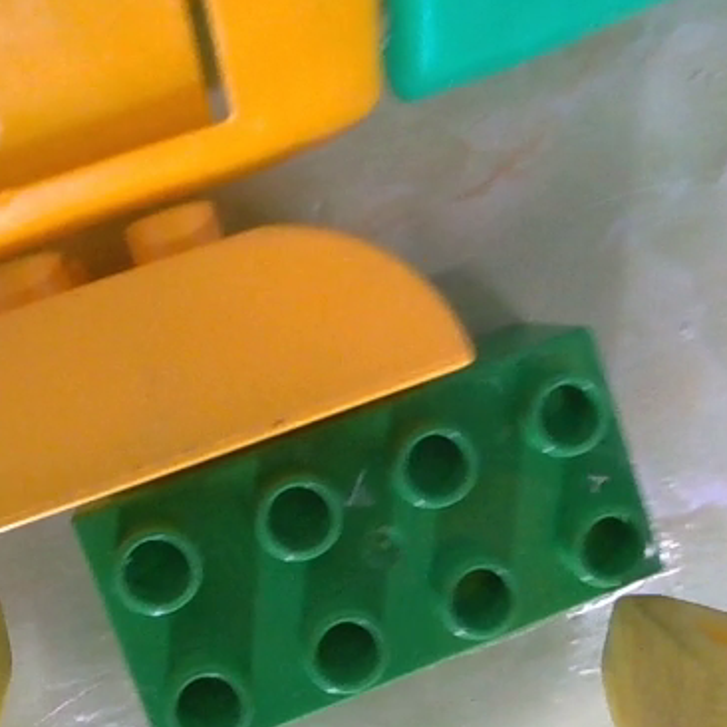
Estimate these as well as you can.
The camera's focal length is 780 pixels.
<question>If you cut out the orange-yellow curved brick at (x=140, y=392) and the loose green brick at (x=386, y=551) and pasted them in a row reversing their left-to-right order, which would be leftmost, the orange-yellow curved brick at (x=140, y=392) or the loose green brick at (x=386, y=551)?</question>
<answer>the loose green brick</answer>
<question>A vertical line sweeps across the photo from right to left. Which does it reach last, the orange-yellow curved brick at (x=140, y=392) or the loose green brick at (x=386, y=551)?</question>
<answer>the orange-yellow curved brick</answer>
<question>Cutting away the image from the bottom up, is the orange-yellow curved brick at (x=140, y=392) gone before the loose green brick at (x=386, y=551)?</question>
<answer>no</answer>
